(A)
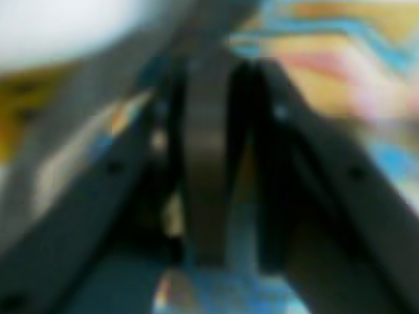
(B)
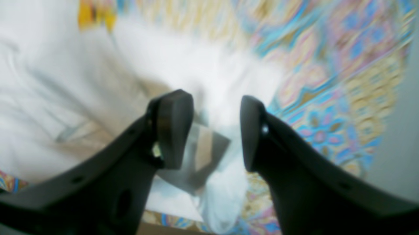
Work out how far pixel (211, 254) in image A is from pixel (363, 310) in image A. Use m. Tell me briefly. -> 0.039 m
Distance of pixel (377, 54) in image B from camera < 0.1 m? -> no
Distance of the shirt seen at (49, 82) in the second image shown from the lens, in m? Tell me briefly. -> About 0.179 m.
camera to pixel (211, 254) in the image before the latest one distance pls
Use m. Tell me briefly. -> 0.102 m from the camera.
